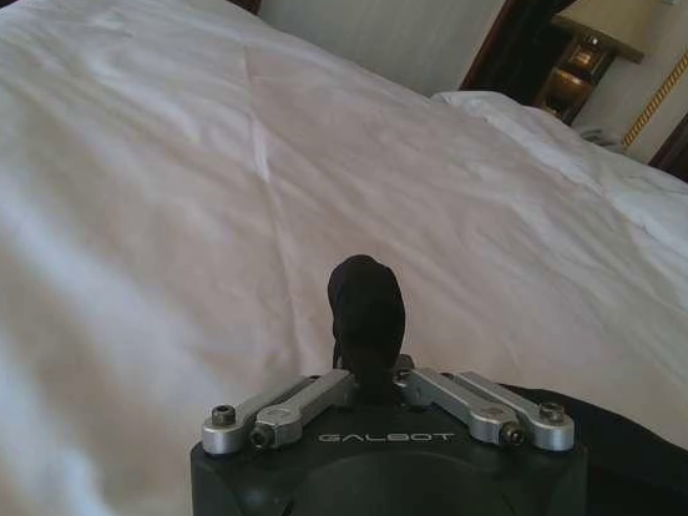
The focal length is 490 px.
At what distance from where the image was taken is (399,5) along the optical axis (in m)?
3.12

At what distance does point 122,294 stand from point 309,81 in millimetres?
639

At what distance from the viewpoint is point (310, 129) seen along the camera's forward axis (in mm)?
606

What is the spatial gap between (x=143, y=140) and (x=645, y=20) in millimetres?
2322

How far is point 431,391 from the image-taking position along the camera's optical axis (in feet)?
0.54

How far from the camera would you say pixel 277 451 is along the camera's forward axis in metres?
0.13

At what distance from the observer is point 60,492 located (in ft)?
0.54

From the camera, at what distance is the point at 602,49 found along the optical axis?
2.21m

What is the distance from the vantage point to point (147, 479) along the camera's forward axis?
0.587ft

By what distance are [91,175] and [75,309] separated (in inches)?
5.40

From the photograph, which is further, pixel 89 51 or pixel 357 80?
pixel 357 80

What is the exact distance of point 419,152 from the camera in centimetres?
73.8

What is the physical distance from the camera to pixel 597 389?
387 millimetres

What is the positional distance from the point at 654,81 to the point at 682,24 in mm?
246

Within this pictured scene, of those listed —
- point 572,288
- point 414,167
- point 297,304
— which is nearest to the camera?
point 297,304

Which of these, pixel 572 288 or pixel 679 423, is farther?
pixel 572 288

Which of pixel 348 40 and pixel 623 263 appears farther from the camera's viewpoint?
pixel 348 40

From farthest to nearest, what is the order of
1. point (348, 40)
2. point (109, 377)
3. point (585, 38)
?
point (348, 40) → point (585, 38) → point (109, 377)

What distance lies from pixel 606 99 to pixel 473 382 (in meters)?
2.62

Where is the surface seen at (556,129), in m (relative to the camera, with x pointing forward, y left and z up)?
(1.500, -0.655, 0.397)

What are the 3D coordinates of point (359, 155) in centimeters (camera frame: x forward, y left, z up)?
(60.8, -2.0, 12.7)

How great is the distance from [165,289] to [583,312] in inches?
16.38

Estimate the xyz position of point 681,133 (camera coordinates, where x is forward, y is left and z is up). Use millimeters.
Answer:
(1929, -1341, 493)
